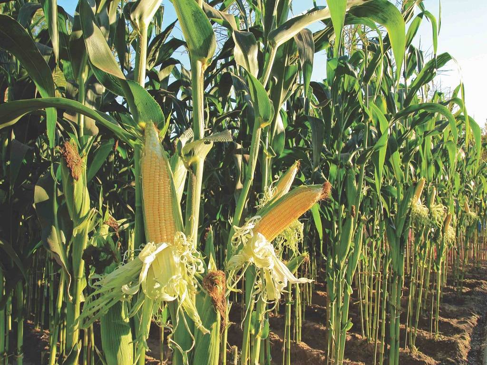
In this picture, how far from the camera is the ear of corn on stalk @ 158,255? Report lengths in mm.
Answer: 623 millimeters
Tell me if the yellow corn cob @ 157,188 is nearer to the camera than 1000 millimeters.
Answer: yes
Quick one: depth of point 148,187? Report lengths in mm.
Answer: 609 millimeters
